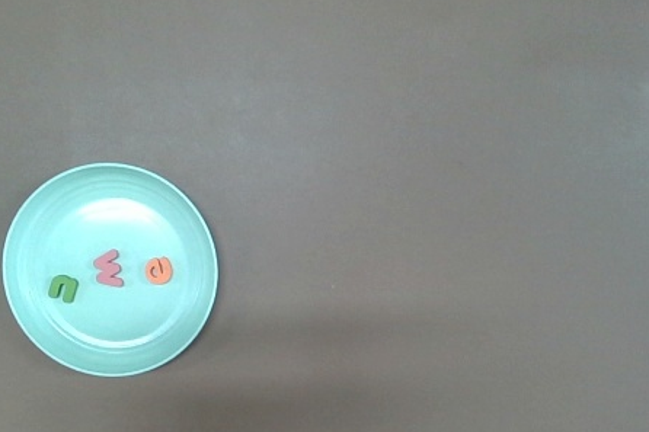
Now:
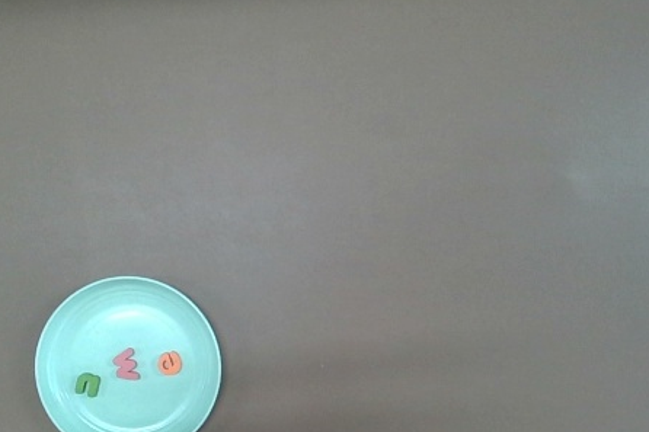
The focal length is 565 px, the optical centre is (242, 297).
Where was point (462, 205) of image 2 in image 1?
[514, 113]
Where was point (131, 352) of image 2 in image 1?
[115, 255]
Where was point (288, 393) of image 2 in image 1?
[292, 315]
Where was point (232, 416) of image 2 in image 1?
[225, 337]
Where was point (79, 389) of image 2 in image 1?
[53, 292]
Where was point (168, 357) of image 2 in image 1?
[157, 263]
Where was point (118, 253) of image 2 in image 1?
[107, 137]
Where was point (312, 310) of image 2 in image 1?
[327, 222]
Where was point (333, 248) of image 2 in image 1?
[359, 151]
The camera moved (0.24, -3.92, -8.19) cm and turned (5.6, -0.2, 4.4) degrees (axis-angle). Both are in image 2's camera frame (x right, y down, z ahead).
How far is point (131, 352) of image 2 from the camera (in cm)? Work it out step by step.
Same point in image 1: (115, 255)
Lens distortion: small
Without the rotation = (115, 255) rotated by (-5.6, 0.2, -4.4) degrees = (117, 320)
Disparity in y = 320 - 352 = -32 px
Pixels from centre = 320 - 297 = 23 px
Depth = (focal length · move down - pixels from centre · move ahead) / disparity = (565 · (-3.92) - 23 · (-8.19)) / (-32) = (-2214.8 - (-188.37)) / (-32) = -2026.43 / (-32) = 63.3 cm
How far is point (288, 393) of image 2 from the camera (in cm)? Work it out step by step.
Same point in image 1: (292, 315)
Lens distortion: small
Without the rotation = (292, 315) rotated by (-5.6, 0.2, -4.4) degrees = (298, 367)
Disparity in y = 367 - 393 = -26 px
Pixels from centre = 367 - 297 = 70 px
Depth = (focal length · move down - pixels from centre · move ahead) / disparity = (565 · (-3.92) - 70 · (-8.19)) / (-26) = (-2214.8 - (-573.3)) / (-26) = -1641.5 / (-26) = 63.1 cm
